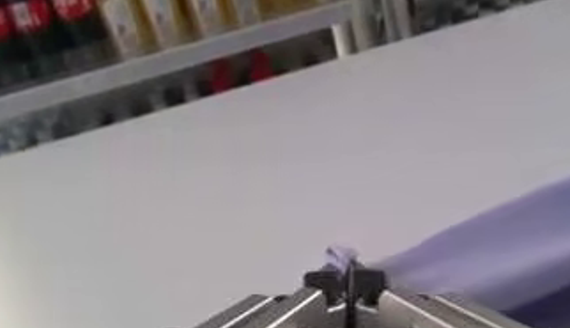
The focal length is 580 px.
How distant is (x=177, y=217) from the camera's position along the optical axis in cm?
37.5

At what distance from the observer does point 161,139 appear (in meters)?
0.486

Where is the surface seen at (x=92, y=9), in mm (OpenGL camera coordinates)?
(-326, 263, -988)

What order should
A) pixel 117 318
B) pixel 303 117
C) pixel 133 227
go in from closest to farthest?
pixel 117 318, pixel 133 227, pixel 303 117

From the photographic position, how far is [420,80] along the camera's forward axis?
0.467m

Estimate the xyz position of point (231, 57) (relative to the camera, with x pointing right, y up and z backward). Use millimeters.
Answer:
(-112, 224, -1221)

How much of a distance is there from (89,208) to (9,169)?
0.452 ft

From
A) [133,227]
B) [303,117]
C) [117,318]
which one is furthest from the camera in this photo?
[303,117]

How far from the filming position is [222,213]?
36.5cm

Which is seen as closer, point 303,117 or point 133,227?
point 133,227

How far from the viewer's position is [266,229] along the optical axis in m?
0.341

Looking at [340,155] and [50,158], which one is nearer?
[340,155]

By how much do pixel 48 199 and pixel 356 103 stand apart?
243 millimetres

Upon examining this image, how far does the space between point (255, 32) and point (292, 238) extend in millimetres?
752

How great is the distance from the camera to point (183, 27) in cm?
102.8

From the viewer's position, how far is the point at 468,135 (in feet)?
1.239

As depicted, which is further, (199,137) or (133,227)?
(199,137)

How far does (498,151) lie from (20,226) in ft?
1.061

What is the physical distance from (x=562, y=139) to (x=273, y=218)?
0.601 feet

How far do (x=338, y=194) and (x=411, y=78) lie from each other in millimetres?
165

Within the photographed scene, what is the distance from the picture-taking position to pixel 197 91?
48.88 inches

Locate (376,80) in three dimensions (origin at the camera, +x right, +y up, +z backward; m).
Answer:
(0.078, 0.071, -0.488)

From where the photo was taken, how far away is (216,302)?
296 millimetres
